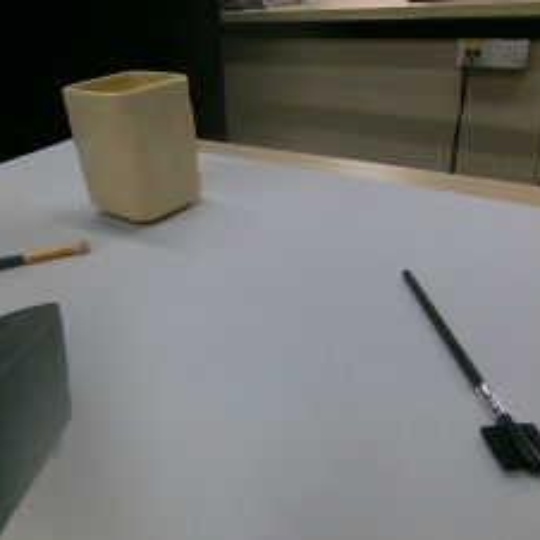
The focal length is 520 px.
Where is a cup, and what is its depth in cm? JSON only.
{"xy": [130, 106], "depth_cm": 39.1}
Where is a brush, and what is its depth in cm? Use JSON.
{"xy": [519, 448], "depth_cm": 21.3}
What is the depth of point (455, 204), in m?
0.434
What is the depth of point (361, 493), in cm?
20.5
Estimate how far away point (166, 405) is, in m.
0.257
